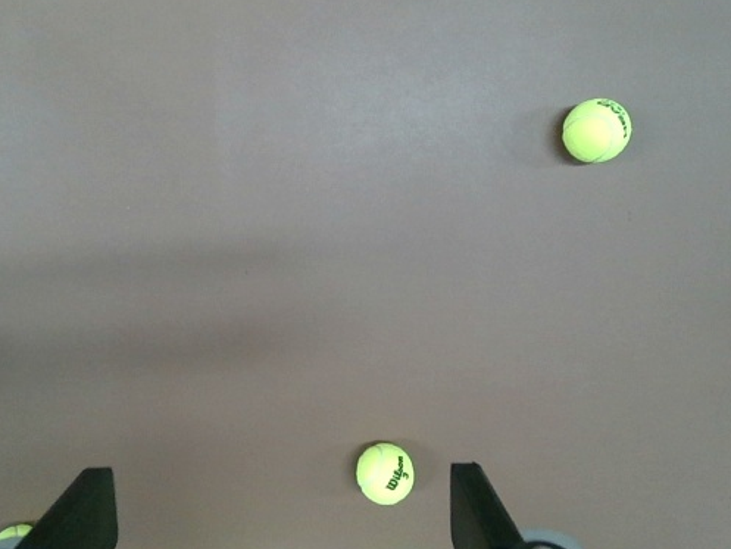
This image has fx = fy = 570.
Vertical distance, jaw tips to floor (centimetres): 50
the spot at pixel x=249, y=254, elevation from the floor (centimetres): 0
